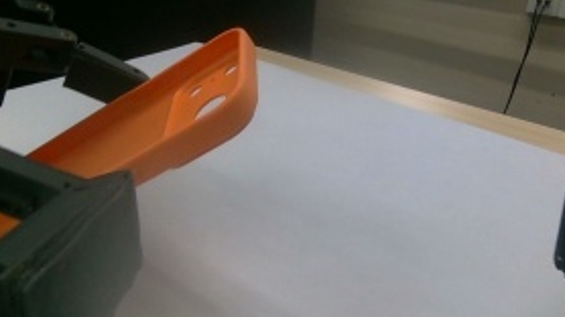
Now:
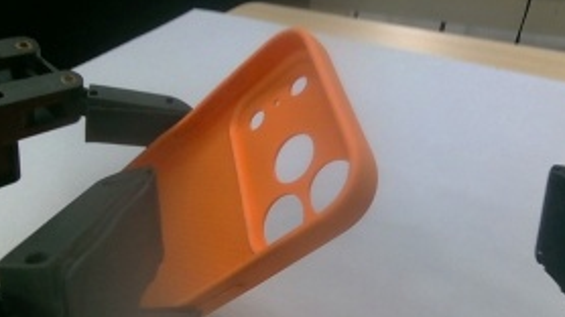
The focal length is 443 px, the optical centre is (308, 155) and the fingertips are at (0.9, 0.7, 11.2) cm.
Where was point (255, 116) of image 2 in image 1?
[195, 89]
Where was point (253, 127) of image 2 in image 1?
[191, 95]
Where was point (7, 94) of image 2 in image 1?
[18, 27]
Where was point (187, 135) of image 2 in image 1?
[142, 100]
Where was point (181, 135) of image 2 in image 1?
[137, 99]
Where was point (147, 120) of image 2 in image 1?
[113, 78]
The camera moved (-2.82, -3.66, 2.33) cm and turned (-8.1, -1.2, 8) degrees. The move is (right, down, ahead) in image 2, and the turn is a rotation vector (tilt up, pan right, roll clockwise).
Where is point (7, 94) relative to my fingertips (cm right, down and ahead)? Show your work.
Match in image 1: (18, 27)
Lens distortion: small
Corrected for the turn = (18, 27) rotated by (8.1, 1.2, -8) degrees = (-2, 2)
Parallax in y = 2 - 94 = -92 px
Pixels from centre = 2 - 155 = -153 px
Depth = (focal length * move down - pixels from centre * move ahead) / parallax = (443 * (-3.66) - (-153) * 2.33) / (-92) = (-1621.38 - (-356.49)) / (-92) = -1264.89 / (-92) = 13.7 cm
Right of the camera = (x - centre x) * depth / focal length = (7 - 308) * 13.7 / 443 = -9.3 cm
Down from the camera = (y - centre y) * depth / focal length = (94 - 155) * 13.7 / 443 = -1.9 cm
From the fingertips = (right, down, depth) - fingertips = (-9.3, -1.9, 13.7) - (0.9, 0.7, 11.2) = (-10.2, -2.6, 2.5) cm
If I closed now, would that point be between the fingertips? no
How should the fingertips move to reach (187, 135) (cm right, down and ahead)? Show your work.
Match in image 1: (142, 100)
Lens distortion: small
Corrected for the turn = (142, 100) rotated by (8.1, 1.2, -8) degrees = (138, 59)
Parallax in y = 59 - 135 = -76 px
Pixels from centre = 59 - 155 = -96 px
Depth = (focal length * move down - pixels from centre * move ahead) / parallax = (443 * (-3.66) - (-96) * 2.33) / (-76) = (-1621.38 - (-223.68)) / (-76) = -1397.7 / (-76) = 18.4 cm
Right of the camera = (x - centre x) * depth / focal length = (187 - 308) * 18.4 / 443 = -5.0 cm
Down from the camera = (y - centre y) * depth / focal length = (135 - 155) * 18.4 / 443 = -0.8 cm
From the fingertips = (right, down, depth) - fingertips = (-5.0, -0.8, 18.4) - (0.9, 0.7, 11.2) = (-5.9, -1.5, 7.2) cm
If I closed now, would that point be between the fingertips? no
